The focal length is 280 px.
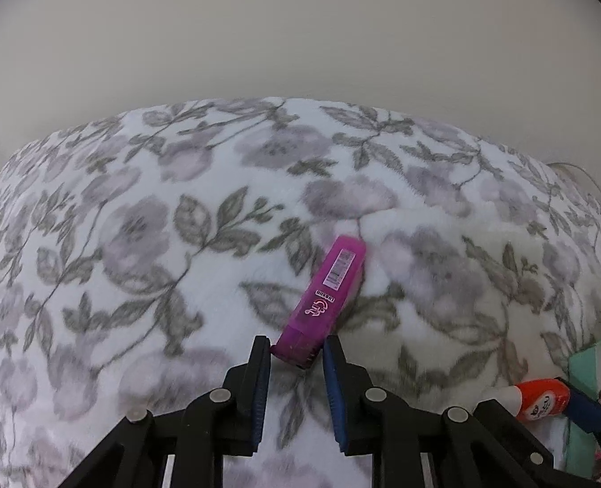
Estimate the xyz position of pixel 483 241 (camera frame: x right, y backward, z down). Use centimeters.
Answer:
(13.5, -17.0, -0.5)

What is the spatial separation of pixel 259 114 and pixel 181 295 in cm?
19.0

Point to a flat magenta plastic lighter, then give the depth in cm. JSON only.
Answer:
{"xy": [325, 300], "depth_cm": 13.1}

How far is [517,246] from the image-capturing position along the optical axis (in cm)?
16.9

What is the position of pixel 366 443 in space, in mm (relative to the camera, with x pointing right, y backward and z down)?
(18, -57, 53)

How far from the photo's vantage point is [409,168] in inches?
8.18

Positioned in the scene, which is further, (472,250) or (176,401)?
(472,250)

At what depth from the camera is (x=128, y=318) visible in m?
0.14

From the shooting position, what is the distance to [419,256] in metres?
0.16

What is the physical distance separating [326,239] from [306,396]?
9.0 centimetres

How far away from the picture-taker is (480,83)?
22.2cm

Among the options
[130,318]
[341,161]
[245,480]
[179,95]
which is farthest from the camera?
[179,95]

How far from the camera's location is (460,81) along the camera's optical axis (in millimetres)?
230

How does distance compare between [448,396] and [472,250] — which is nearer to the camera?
[448,396]

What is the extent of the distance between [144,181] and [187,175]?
0.136ft

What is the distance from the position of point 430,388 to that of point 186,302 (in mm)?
146

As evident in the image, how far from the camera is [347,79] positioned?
0.854 ft

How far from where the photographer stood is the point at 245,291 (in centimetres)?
15.0
